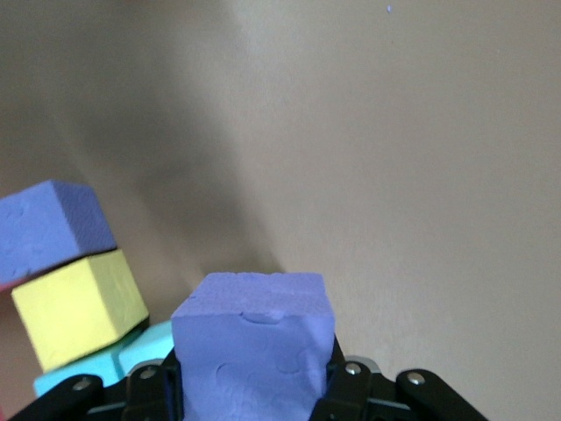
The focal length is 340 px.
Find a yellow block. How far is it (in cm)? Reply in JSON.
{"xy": [81, 307], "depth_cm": 24.6}
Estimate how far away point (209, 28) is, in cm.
30.9
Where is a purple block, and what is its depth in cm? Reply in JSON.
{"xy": [254, 337], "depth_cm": 11.6}
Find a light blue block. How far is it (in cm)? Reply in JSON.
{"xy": [154, 344], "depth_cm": 24.8}
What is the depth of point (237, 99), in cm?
30.9
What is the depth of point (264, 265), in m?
0.307
